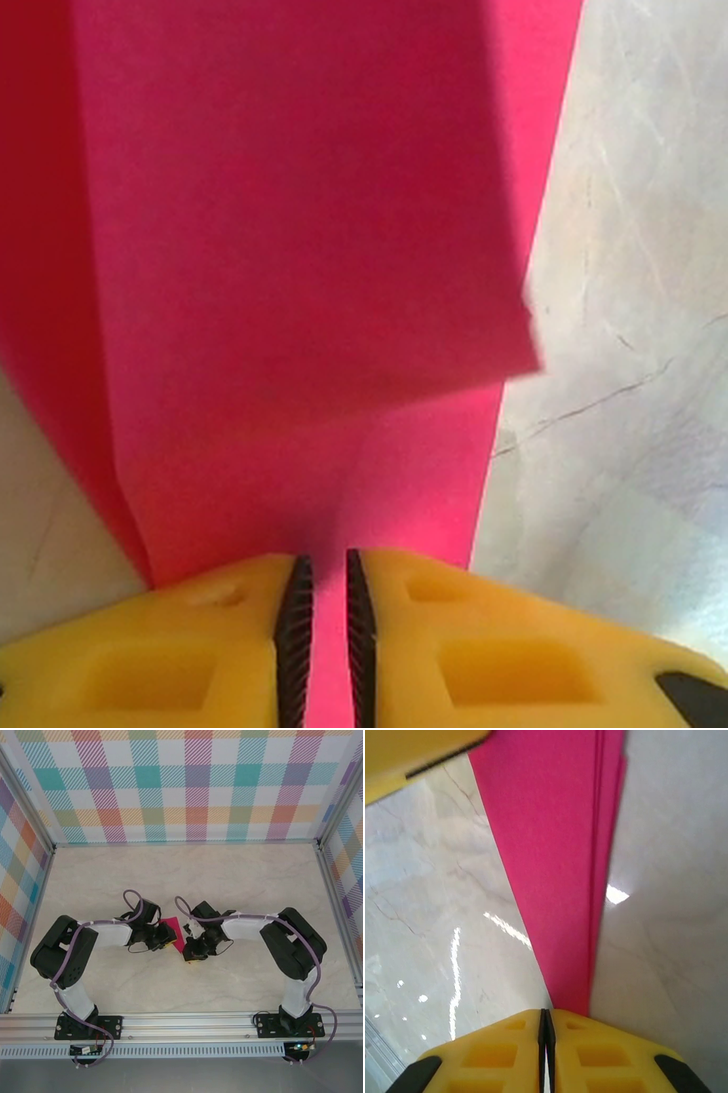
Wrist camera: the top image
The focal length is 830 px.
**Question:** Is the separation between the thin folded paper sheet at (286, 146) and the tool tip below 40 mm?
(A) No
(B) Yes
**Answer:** A

